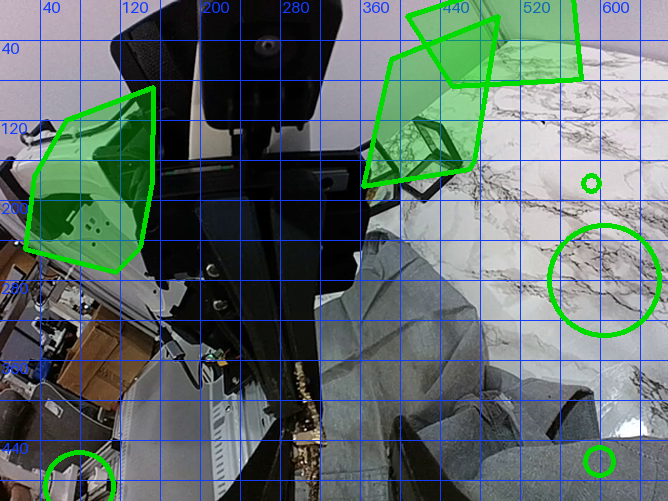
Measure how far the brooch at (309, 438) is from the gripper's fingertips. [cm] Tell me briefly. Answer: 1.7 cm, roughly.
